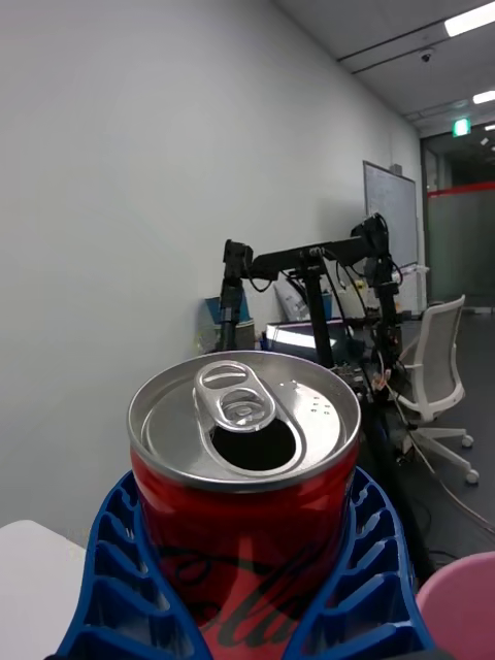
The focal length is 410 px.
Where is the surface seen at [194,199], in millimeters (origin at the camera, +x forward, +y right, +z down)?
(1918, -231, -633)

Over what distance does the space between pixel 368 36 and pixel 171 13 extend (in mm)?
2189

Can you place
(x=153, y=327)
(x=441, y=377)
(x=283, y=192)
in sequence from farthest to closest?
(x=283, y=192) → (x=441, y=377) → (x=153, y=327)

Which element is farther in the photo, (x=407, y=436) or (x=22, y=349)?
(x=407, y=436)

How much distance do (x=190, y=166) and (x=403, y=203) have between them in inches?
109.70

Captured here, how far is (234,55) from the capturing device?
7.143 feet

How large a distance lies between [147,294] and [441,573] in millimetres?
1563

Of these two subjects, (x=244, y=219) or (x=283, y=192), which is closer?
(x=244, y=219)

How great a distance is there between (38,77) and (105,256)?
60.4 centimetres

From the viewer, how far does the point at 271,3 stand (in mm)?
2495

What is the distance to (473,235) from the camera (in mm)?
6062

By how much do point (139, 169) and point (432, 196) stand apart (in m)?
6.00

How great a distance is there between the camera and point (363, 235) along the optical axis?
2.636ft

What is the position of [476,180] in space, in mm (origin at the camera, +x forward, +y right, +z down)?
(5945, 3466, -2260)

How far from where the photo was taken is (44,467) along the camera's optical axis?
1323mm

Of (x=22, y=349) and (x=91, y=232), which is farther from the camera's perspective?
(x=91, y=232)

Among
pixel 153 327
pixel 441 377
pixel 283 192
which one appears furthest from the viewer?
pixel 283 192

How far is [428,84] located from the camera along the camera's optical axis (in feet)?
14.36

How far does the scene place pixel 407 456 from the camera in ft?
7.75

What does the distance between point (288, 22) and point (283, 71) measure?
1.235 feet

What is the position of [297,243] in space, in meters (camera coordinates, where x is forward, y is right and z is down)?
(2.759, 0.369, -0.608)

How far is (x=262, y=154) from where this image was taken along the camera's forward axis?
7.871 feet

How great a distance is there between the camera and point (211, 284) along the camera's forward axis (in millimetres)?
2027
